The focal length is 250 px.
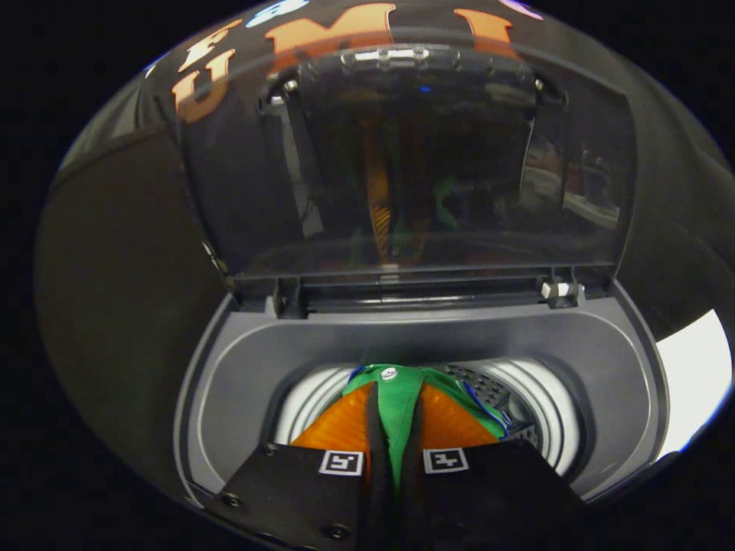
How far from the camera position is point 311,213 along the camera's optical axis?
0.20 metres

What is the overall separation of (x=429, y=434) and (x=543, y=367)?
0.19 meters

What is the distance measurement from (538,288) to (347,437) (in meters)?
0.20

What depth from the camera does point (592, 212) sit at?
0.15 m

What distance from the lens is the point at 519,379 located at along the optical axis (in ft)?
0.62

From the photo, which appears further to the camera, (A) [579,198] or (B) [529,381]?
(B) [529,381]

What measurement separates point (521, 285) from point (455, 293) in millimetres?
62

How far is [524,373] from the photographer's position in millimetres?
191

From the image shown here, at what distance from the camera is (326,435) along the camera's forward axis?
3.28 inches

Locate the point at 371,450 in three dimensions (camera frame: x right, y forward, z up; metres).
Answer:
(-0.001, 0.073, -0.076)

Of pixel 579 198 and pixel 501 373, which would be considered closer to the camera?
pixel 579 198

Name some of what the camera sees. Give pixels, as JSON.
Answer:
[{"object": "green cloth", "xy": [394, 398]}, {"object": "washing machine", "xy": [426, 337]}]

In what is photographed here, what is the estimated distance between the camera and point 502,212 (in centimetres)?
17.0

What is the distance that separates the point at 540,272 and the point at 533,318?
0.05m

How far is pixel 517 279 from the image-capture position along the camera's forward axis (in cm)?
19.1

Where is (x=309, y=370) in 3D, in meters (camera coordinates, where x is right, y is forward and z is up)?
(-0.061, 0.234, -0.110)

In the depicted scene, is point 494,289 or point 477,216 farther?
point 494,289

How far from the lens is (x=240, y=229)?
22.0cm
